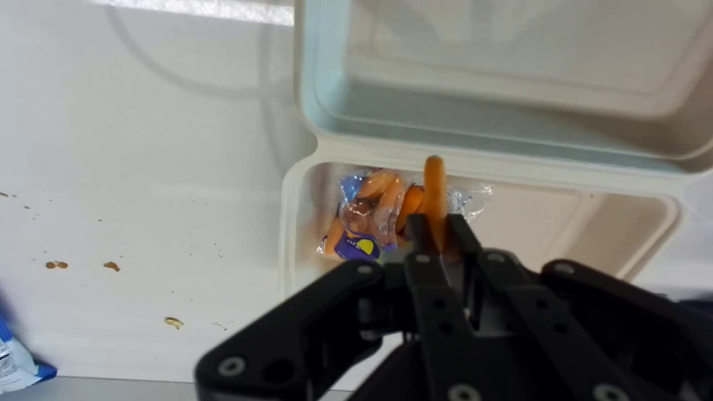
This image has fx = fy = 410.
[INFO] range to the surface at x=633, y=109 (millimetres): 229
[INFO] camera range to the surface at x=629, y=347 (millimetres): 103
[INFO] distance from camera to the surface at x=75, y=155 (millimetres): 267
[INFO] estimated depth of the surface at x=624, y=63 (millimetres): 212
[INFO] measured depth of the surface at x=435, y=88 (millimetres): 222
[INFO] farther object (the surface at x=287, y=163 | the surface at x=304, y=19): surface at x=287, y=163
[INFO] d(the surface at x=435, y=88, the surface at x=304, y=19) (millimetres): 83
